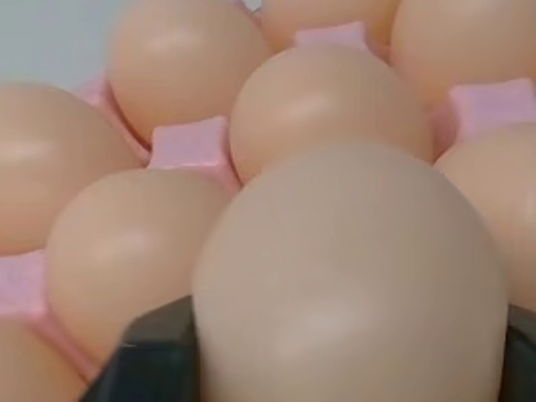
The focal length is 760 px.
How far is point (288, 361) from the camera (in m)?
0.078
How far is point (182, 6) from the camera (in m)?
0.176
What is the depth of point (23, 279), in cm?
13.8
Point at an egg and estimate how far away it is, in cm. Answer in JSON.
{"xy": [351, 338], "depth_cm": 7.7}
